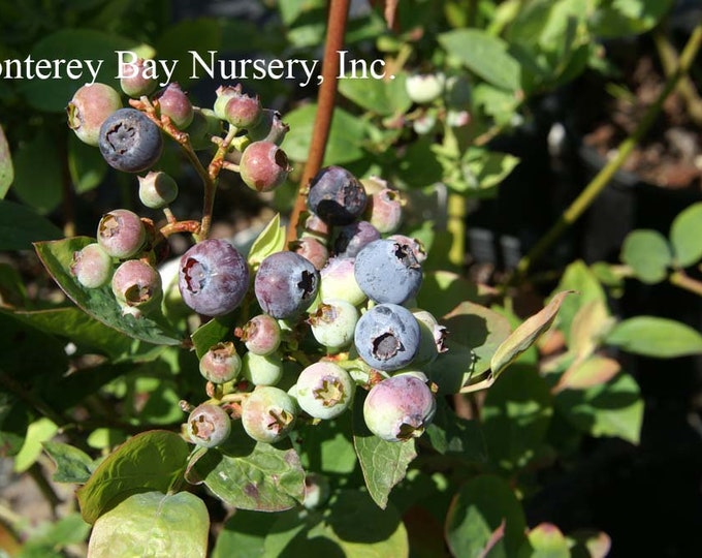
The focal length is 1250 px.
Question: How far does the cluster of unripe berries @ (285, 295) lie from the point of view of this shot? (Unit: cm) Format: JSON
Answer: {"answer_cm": 24.2}

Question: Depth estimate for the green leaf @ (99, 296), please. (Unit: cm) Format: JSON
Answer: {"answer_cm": 26.1}

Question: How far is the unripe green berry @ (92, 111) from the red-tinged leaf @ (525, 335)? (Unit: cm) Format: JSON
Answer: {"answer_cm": 9.7}

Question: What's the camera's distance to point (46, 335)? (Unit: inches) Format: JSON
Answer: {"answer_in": 11.7}

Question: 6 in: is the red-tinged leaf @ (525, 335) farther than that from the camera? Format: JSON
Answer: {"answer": true}

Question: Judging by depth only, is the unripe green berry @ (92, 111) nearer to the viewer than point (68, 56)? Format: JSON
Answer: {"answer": true}

